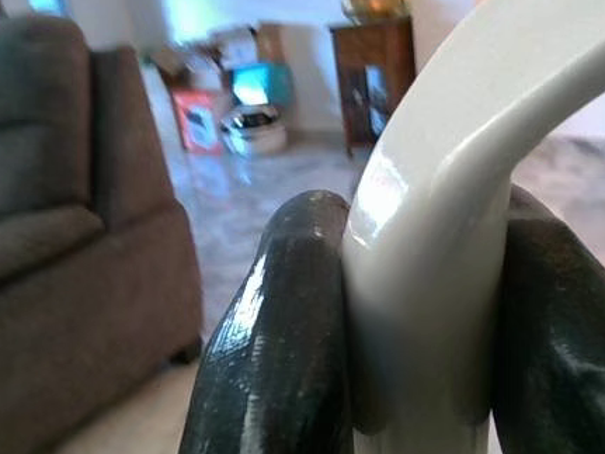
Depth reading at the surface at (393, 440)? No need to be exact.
About 77 mm.
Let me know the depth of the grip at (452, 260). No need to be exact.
About 61 mm.
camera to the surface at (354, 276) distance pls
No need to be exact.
About 68 mm.
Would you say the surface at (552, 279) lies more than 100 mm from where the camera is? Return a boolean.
False
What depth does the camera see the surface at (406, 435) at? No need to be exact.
About 76 mm.
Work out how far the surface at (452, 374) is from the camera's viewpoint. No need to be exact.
About 69 mm.
